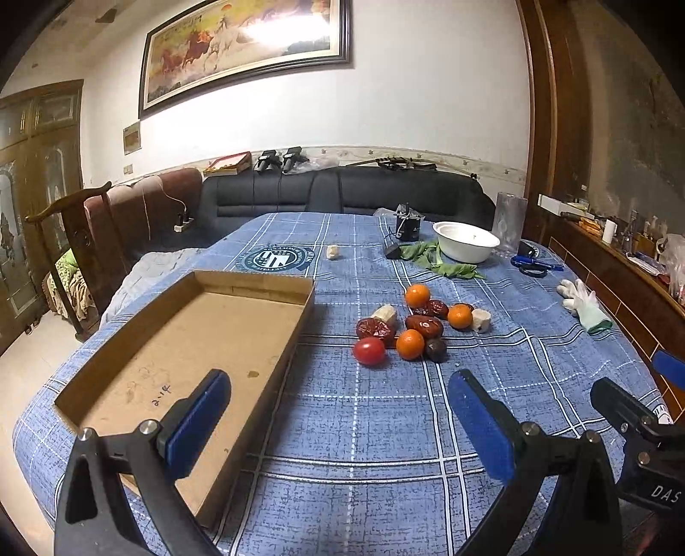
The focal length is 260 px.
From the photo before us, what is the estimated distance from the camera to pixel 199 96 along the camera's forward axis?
4.357 feet

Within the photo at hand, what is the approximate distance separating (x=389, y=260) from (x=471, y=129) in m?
1.377

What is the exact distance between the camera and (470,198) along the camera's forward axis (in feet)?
3.992

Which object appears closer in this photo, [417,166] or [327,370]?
[327,370]

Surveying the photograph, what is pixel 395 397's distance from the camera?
0.224 m

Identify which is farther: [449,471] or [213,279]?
[213,279]

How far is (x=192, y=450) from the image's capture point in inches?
2.56

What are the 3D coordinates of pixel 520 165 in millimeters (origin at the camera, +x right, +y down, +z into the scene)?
(1151, -813, 1215)

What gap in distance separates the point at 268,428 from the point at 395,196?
1.321 meters

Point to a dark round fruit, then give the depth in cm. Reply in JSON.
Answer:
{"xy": [436, 350], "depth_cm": 25.7}

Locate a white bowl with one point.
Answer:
(466, 242)

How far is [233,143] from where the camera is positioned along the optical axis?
4.918 feet

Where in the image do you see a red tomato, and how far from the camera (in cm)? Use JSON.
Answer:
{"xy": [369, 351], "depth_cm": 24.8}

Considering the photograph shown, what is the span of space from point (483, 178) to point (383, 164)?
63.5 cm

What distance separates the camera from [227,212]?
146.2cm

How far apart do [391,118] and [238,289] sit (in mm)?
1462

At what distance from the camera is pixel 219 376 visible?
0.095 metres

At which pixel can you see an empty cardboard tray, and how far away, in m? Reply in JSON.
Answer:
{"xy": [180, 342], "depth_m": 0.268}

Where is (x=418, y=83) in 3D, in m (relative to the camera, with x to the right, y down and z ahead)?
(0.476, -1.257, 1.138)

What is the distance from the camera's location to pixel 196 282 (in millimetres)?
366

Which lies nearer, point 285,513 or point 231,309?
point 285,513
